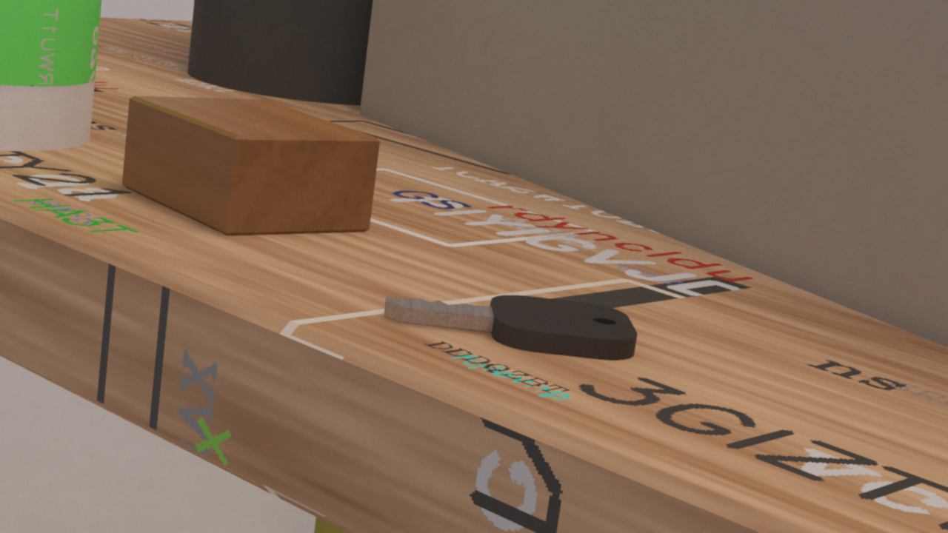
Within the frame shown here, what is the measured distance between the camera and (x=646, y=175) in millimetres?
399

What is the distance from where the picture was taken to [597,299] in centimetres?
32.2

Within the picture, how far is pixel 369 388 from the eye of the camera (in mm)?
263

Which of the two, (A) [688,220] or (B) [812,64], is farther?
(A) [688,220]

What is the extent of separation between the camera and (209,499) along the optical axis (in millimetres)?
2465

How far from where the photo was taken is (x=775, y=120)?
0.361 m

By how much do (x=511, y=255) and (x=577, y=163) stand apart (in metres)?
0.078

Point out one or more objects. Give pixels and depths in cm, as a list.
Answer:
- block (249,166): 33.1 cm

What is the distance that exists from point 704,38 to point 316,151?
9.7 cm

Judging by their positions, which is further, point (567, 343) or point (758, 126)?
point (758, 126)

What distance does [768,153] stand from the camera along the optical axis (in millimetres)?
363

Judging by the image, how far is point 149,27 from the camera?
0.684 meters

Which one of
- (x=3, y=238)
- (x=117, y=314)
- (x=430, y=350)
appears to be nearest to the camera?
(x=430, y=350)

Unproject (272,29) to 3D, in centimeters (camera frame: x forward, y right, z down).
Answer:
(52.9, -6.2, -7.3)

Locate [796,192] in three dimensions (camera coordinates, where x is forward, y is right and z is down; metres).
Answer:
(0.356, 0.067, -0.015)

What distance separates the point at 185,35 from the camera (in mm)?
672

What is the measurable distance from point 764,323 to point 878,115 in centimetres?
5.0

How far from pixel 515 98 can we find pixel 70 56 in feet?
0.381
